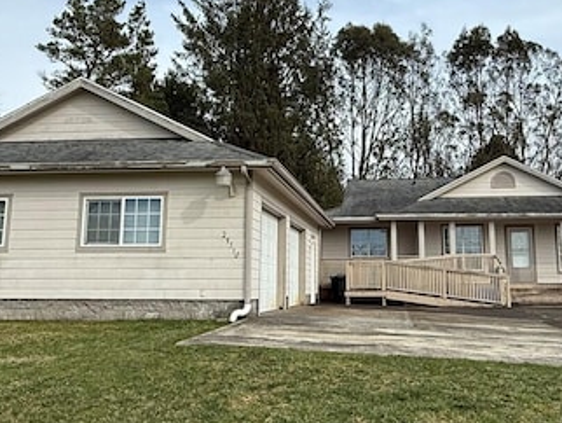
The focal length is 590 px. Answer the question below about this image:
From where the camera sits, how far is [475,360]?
6.43 metres

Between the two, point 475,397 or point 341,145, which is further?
point 341,145

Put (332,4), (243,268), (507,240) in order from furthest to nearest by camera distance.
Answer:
(332,4), (507,240), (243,268)

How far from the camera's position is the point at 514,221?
19.0 m

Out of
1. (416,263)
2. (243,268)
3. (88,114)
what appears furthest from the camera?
(416,263)

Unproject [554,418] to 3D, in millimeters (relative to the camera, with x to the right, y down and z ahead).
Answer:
(2028, 1526, 4371)

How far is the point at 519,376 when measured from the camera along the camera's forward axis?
5584mm

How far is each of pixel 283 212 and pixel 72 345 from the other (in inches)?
245

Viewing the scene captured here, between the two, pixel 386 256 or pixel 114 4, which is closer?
pixel 386 256

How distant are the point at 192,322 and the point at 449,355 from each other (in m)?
4.33

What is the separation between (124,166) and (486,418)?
298 inches

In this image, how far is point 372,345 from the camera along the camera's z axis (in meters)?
7.52

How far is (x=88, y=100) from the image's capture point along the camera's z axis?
1312cm

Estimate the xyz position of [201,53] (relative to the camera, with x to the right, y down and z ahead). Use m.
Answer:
(-3.03, -6.13, 22.81)

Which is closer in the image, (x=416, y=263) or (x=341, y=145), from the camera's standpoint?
(x=416, y=263)

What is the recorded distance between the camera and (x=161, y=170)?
1035 cm

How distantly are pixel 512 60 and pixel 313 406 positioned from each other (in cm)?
3011

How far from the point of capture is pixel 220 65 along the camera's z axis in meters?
22.1

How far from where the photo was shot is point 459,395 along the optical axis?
4.95m

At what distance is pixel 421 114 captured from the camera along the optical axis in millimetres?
30662

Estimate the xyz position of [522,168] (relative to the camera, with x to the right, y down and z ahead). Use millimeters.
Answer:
(8561, -1526, 20382)

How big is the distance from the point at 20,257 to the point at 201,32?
46.8 ft

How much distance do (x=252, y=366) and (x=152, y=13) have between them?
90.7 feet
